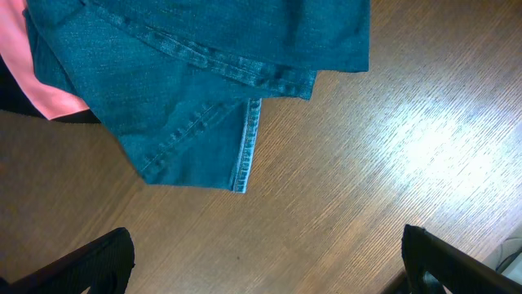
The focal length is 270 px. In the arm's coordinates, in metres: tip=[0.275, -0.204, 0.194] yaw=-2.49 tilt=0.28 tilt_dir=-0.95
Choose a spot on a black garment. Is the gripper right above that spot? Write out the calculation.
Black garment: pixel (15, 103)
Going straight down, the gripper lands at: (257, 150)
Gap right in the picture ≈ -0.219 m
Gap up in the picture ≈ 0.050 m
Picture right, in the arm's axes = (cos(yaw), sin(yaw)) = (cos(-2.49), sin(-2.49)) = (-0.795, -0.606)
Picture up, in the arm's axes = (-sin(yaw), cos(yaw)) = (0.606, -0.795)
Move = gap right · picture right + gap up · picture up = -0.219 · (-0.795, -0.606) + 0.050 · (0.606, -0.795) = (0.204, 0.093) m
Target = tip + move = (0.275, -0.204) + (0.204, 0.093) = (0.479, -0.111) m
Distance to move = √(0.204² + 0.093²) = 0.224 m
Lined up (within 0.02 m)? 0.224 ≥ 0.02, so no
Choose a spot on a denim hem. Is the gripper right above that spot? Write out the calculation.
Denim hem: pixel (245, 158)
Going straight down, the gripper lands at: (257, 150)
Gap right in the picture ≈ -0.012 m
Gap up in the picture ≈ -0.008 m
Picture right, in the arm's axes = (cos(yaw), sin(yaw)) = (cos(-2.49), sin(-2.49)) = (-0.795, -0.606)
Picture up, in the arm's axes = (-sin(yaw), cos(yaw)) = (0.606, -0.795)
Move = gap right · picture right + gap up · picture up = -0.012 · (-0.795, -0.606) + (-0.008) · (0.606, -0.795) = (0.005, 0.014) m
Target = tip + move = (0.275, -0.204) + (0.005, 0.014) = (0.280, -0.190) m
Distance to move = √(0.005² + 0.014²) = 0.015 m
Lined up (within 0.02 m)? 0.015 < 0.02, so yes
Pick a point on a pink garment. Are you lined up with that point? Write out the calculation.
Pink garment: pixel (53, 101)
Going straight down, the gripper lands at: (257, 150)
Gap right in the picture ≈ -0.183 m
Gap up in the picture ≈ 0.052 m
Picture right, in the arm's axes = (cos(yaw), sin(yaw)) = (cos(-2.49), sin(-2.49)) = (-0.795, -0.606)
Picture up, in the arm's axes = (-sin(yaw), cos(yaw)) = (0.606, -0.795)
Move = gap right · picture right + gap up · picture up = -0.183 · (-0.795, -0.606) + 0.052 · (0.606, -0.795) = (0.177, 0.070) m
Target = tip + move = (0.275, -0.204) + (0.177, 0.070) = (0.452, -0.134) m
Distance to move = √(0.177² + 0.070²) = 0.190 m
Lined up (within 0.02 m)? 0.190 ≥ 0.02, so no
